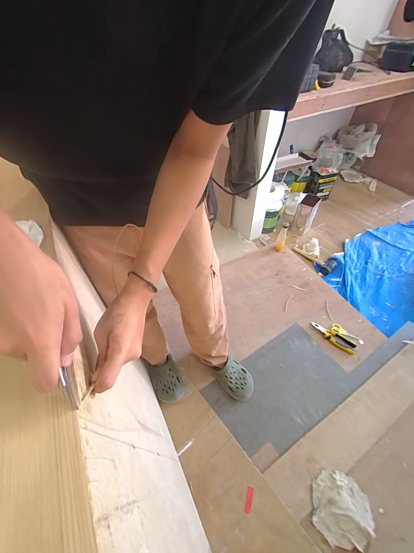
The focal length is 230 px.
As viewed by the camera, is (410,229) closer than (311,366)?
No

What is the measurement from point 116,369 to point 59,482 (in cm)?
10.1

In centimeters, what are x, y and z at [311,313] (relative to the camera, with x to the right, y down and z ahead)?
(54.0, 19.1, 116.8)

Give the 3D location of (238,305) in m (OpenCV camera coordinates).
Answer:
(0.168, 0.153, 1.187)

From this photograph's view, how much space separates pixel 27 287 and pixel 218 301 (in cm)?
60.5

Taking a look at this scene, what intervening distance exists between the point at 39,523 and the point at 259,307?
1.102 meters

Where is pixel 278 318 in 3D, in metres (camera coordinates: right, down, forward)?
(0.363, 0.212, 1.147)

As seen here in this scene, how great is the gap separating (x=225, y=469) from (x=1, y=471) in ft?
2.611

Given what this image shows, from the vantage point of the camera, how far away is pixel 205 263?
575 millimetres

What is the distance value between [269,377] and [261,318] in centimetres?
28.3

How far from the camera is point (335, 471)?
2.426 ft

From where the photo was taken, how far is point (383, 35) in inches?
63.55

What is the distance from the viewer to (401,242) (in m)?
1.588

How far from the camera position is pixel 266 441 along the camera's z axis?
2.645 ft

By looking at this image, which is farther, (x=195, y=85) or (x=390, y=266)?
(x=390, y=266)

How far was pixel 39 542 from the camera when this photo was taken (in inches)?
5.90

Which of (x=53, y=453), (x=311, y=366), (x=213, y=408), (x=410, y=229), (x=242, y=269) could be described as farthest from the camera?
(x=410, y=229)

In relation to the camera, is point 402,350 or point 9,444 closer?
point 9,444

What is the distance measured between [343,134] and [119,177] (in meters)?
2.432

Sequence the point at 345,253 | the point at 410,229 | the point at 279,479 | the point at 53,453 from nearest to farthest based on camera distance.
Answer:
the point at 53,453 → the point at 279,479 → the point at 345,253 → the point at 410,229

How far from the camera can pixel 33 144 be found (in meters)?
0.274

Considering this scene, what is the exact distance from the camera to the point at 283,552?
0.636 meters

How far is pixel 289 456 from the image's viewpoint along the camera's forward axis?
2.538 feet
